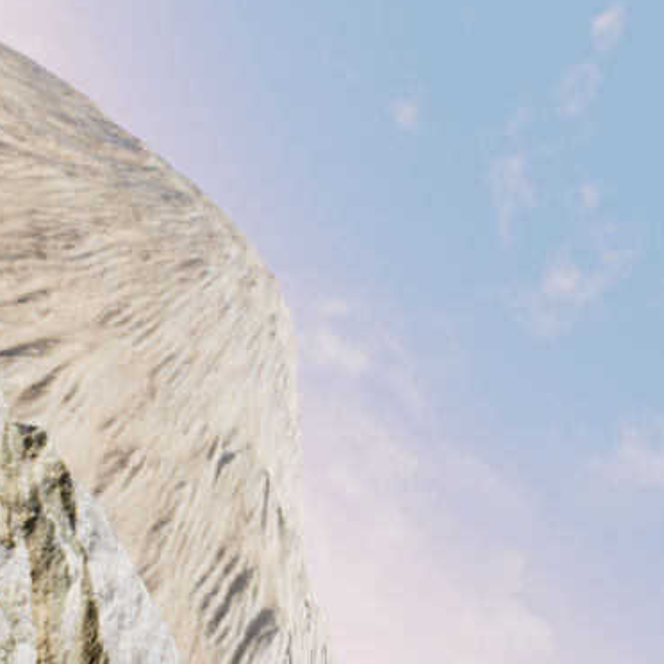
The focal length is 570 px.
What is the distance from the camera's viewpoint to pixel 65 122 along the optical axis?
6691 cm

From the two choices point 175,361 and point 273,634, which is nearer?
point 273,634

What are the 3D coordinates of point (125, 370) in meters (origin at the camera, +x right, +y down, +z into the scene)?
(-15.13, 2.81, 44.90)

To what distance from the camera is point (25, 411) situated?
33.2m

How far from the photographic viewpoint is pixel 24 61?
77.5 m

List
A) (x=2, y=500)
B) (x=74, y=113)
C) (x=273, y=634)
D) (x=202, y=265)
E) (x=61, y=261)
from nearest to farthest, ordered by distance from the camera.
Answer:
1. (x=2, y=500)
2. (x=273, y=634)
3. (x=61, y=261)
4. (x=202, y=265)
5. (x=74, y=113)

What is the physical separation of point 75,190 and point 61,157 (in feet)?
16.4

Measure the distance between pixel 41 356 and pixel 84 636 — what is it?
24.4 meters

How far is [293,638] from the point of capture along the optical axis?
47.2m

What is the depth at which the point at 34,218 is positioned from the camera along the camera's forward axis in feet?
148

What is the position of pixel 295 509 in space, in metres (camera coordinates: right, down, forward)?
(-4.49, 22.90, 75.51)

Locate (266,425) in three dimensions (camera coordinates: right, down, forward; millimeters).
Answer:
(-7538, 11123, 69929)

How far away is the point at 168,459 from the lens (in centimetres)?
4459

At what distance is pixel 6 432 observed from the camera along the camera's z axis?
16.1 m

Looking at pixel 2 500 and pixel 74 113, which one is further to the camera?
pixel 74 113

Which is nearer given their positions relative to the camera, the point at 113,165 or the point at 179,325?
the point at 179,325

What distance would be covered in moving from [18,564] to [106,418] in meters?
28.0

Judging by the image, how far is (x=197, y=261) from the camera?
209ft

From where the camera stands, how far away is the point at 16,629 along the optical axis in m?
12.6

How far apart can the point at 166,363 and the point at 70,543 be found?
35.7m

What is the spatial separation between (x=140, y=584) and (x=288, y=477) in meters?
58.4

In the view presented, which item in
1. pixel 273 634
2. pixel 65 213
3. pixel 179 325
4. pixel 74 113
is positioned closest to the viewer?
pixel 273 634

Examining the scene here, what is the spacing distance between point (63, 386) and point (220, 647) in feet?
62.0
